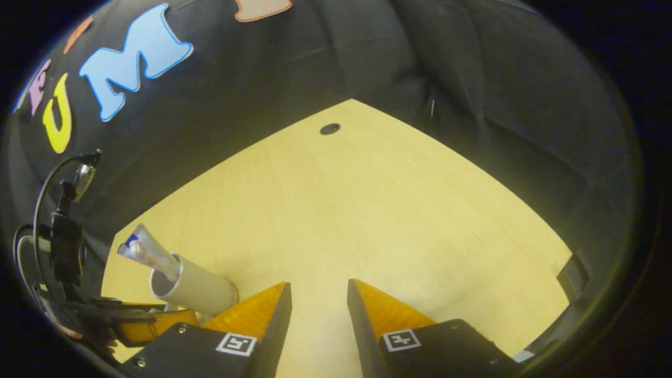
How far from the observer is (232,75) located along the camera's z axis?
44.6 centimetres

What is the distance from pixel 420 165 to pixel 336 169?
0.151m

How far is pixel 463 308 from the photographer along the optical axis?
163mm

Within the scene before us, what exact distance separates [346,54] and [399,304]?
654 mm

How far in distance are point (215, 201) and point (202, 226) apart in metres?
0.080

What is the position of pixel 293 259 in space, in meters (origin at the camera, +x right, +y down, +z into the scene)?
(-0.057, 0.108, 0.281)

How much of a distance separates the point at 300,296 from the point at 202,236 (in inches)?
11.05

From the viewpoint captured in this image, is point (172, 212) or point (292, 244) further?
point (172, 212)

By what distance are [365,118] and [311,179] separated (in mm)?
243

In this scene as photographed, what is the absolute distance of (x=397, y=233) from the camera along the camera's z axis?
263 mm

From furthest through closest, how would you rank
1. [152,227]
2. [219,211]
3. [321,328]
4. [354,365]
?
[152,227], [219,211], [321,328], [354,365]

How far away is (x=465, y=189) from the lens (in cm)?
27.5

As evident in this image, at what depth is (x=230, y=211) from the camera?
41.2 centimetres

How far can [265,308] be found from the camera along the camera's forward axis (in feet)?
0.318

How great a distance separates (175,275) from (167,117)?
51.0 cm

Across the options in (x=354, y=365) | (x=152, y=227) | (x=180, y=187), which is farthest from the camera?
(x=180, y=187)

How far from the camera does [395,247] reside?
24.8cm

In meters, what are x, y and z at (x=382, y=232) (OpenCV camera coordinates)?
(0.061, 0.061, 0.271)

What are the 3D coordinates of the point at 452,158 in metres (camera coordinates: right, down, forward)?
(0.196, -0.061, 0.326)

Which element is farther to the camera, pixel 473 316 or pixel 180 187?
pixel 180 187

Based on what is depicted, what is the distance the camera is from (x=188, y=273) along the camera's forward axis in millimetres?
185

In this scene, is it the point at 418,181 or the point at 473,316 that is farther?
the point at 418,181

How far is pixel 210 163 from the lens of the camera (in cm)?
60.5
